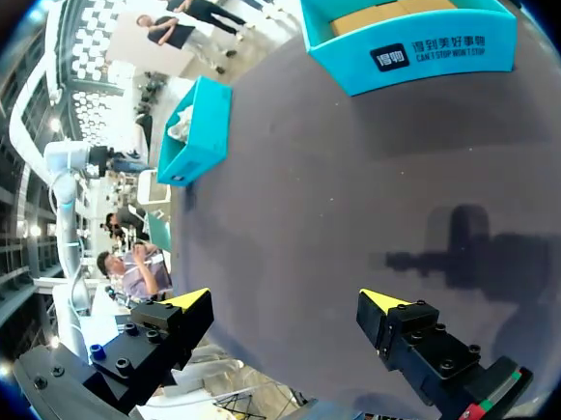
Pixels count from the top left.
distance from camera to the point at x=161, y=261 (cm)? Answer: 160.8 centimeters
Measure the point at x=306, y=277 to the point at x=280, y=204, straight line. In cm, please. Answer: 16.3 centimeters
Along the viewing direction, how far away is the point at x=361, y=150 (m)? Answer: 0.319 meters
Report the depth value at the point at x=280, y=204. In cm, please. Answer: 43.6 centimeters
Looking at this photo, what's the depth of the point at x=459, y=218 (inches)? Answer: 8.0 inches
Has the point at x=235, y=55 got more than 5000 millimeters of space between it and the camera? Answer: nope
